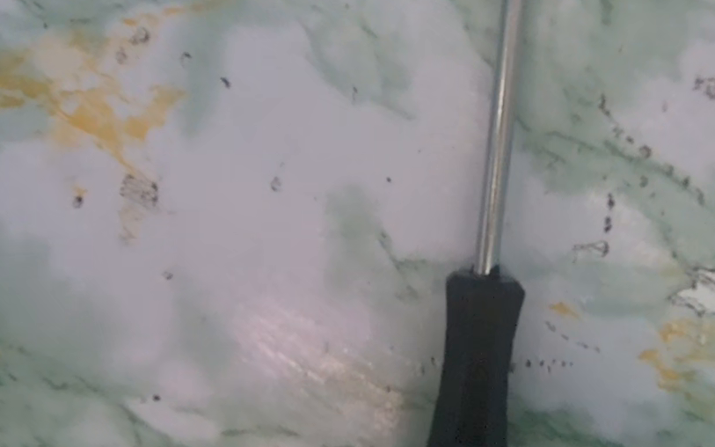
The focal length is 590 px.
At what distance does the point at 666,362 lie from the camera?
0.11 metres

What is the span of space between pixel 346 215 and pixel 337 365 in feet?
0.10

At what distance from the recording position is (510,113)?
0.12 metres

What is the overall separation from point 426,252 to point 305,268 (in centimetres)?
2.7

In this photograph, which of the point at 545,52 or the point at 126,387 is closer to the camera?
the point at 545,52

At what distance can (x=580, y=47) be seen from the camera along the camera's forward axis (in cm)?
11.1

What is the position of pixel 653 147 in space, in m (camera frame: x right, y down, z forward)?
(0.058, -0.014, 0.109)

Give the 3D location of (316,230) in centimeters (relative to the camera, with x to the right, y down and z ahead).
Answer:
(-0.8, 0.2, 12.9)

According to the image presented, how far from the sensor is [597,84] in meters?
0.11

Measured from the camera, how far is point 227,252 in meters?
0.14

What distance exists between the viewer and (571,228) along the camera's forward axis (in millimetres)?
114

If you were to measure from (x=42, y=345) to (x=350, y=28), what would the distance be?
0.10m

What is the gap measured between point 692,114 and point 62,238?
138 mm

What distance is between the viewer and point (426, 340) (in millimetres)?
125

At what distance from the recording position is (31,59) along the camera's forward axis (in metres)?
0.14

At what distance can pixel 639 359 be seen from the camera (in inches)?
4.44

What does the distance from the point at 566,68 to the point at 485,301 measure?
0.04m

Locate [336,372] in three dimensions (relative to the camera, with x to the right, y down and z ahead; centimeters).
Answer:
(-0.4, 3.1, 13.1)

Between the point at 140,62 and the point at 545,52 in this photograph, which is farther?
the point at 140,62

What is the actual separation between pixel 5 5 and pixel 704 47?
0.14 metres
